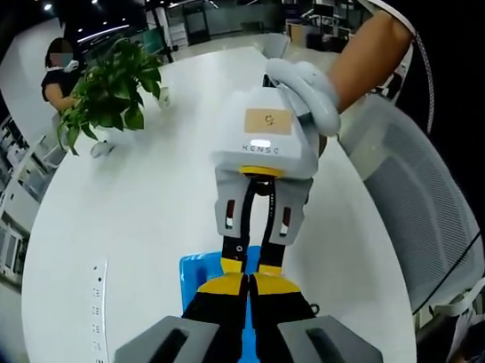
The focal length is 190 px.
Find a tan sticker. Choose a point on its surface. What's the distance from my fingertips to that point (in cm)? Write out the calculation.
Where the fingertips would meet: at (252, 276), depth: about 11.6 cm
Tan sticker: at (262, 121), depth: about 9.7 cm
Ahead = object depth - fingertip depth = 9.7 - 11.6 = -1.9 cm
Right of the fingertips: about 0.5 cm
Down from the fingertips: about -9.5 cm
Straight-line distance = sqrt(ahead^2 + right^2 + down^2) = sqrt((-1.9)^2 + 0.5^2 + (-9.5)^2) = 9.7 cm
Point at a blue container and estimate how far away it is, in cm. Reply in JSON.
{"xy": [199, 268], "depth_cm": 27.5}
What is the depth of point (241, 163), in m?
0.106
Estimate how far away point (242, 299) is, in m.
0.081
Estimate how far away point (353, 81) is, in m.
0.165
